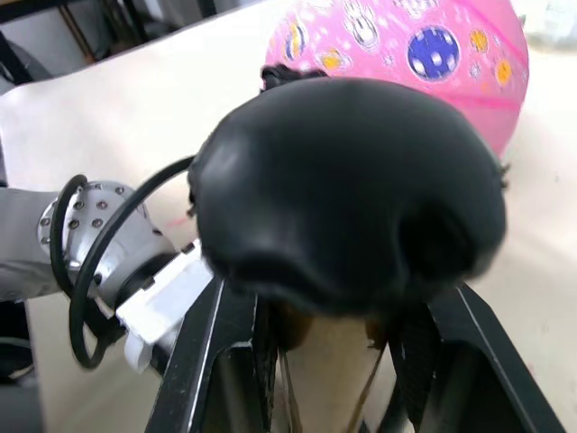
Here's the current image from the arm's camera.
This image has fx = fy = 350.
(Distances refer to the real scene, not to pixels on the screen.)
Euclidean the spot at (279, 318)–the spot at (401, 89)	5.0 centimeters
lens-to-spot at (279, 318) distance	7.3 centimeters
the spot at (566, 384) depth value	16.8 centimeters
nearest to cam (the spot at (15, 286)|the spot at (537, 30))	the spot at (15, 286)
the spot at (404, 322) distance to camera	7.2 centimeters
